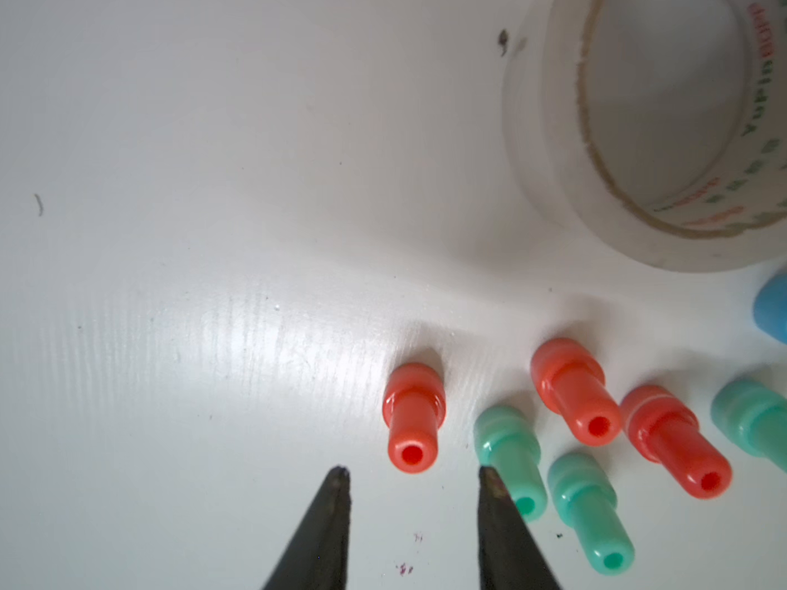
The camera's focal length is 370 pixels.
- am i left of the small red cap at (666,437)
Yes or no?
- yes
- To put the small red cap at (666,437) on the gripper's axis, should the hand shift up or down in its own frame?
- down
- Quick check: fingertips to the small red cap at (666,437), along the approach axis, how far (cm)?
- 4 cm
